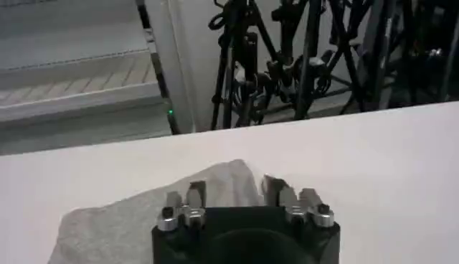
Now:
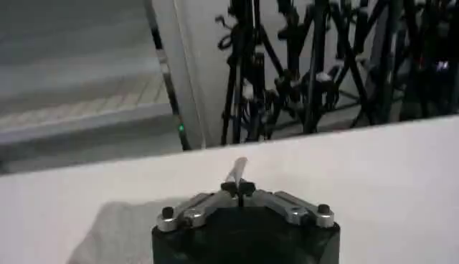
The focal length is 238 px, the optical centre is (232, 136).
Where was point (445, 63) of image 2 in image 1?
[438, 50]
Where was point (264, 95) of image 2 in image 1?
[256, 78]
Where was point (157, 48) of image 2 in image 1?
[144, 26]
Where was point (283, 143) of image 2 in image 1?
[275, 128]
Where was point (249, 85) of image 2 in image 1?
[240, 68]
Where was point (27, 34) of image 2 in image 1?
out of view
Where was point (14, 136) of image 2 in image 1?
out of view
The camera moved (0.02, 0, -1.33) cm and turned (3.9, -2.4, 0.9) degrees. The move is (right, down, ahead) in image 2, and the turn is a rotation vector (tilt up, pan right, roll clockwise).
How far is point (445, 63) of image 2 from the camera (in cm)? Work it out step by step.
In image 1: (438, 50)
Lens distortion: small
With the camera's turn undone = (438, 50) rotated by (-3.9, 2.4, -0.9) degrees = (450, 62)
Shift in x = 450 - 445 = 5 px, too small to triangulate
Estimated depth ~ 73.4 cm
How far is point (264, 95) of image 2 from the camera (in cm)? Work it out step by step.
In image 1: (256, 78)
Lens distortion: small
With the camera's turn undone = (256, 78) rotated by (-3.9, 2.4, -0.9) degrees = (265, 94)
Shift in x = 265 - 264 = 1 px, too small to triangulate
Estimated depth ~ 73.8 cm
